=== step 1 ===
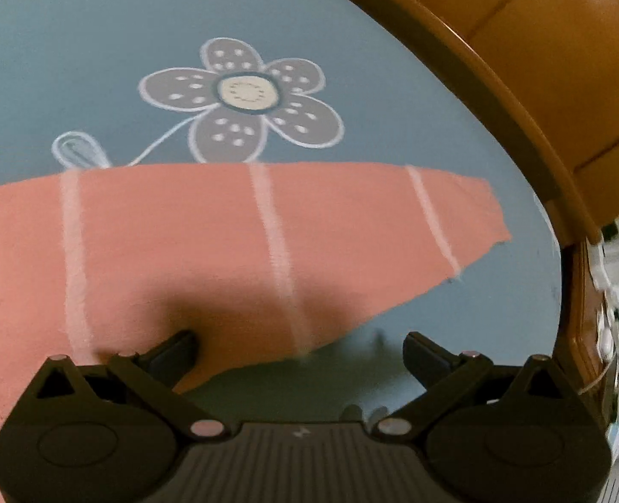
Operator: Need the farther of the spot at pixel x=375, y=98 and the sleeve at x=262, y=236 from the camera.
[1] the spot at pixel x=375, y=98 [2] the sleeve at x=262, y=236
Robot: [1]
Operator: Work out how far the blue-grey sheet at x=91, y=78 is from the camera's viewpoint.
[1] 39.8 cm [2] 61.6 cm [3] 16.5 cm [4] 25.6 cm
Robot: [3]
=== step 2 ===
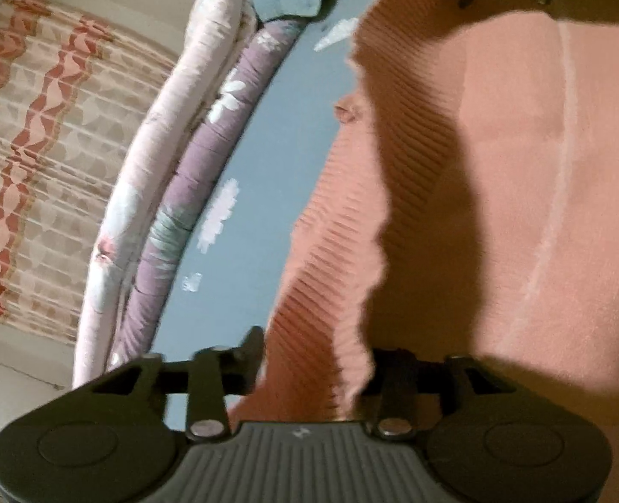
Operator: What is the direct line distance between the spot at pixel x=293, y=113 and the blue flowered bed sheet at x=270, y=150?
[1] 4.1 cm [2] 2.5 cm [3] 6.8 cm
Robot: [3]
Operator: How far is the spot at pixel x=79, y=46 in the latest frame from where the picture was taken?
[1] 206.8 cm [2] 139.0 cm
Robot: [2]
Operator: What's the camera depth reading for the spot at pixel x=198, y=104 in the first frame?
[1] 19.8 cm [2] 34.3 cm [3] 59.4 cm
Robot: [1]
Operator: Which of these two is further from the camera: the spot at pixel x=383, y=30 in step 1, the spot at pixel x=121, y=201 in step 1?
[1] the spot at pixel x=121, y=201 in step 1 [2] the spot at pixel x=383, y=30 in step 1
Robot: [2]
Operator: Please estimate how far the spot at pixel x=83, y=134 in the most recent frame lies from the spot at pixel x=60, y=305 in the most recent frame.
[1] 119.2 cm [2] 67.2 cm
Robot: [1]
